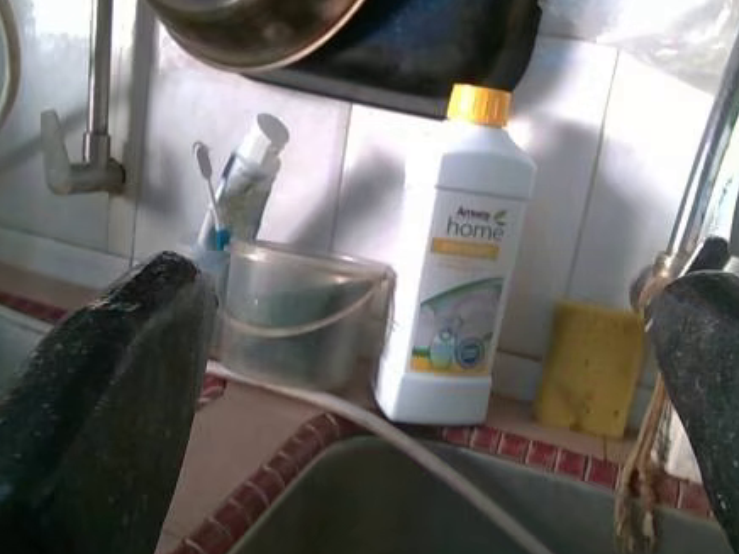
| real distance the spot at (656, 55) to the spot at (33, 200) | 0.558m |
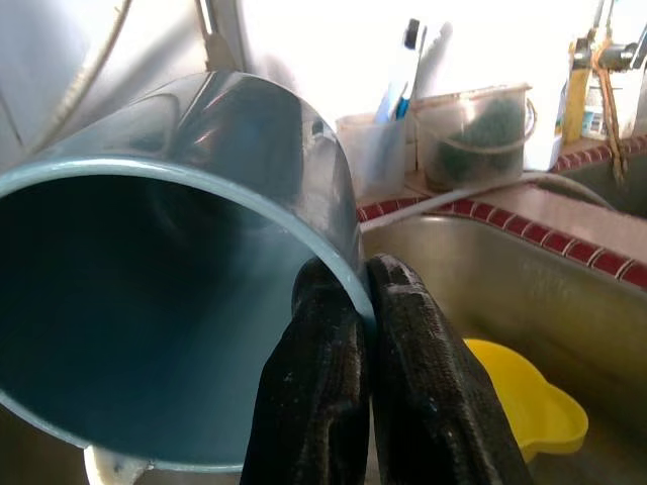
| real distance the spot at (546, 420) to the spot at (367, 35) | 0.376m |
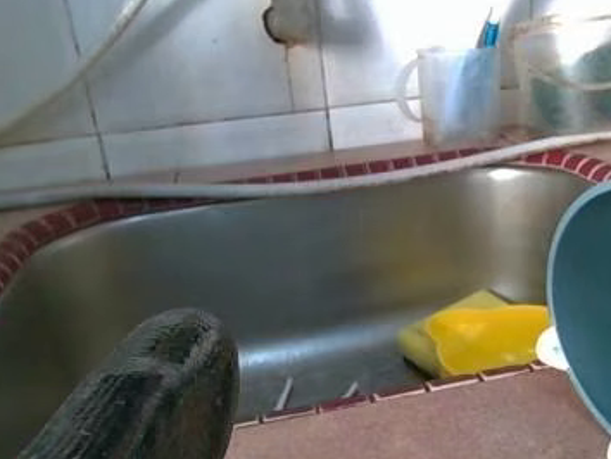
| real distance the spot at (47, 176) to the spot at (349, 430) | 0.458m |
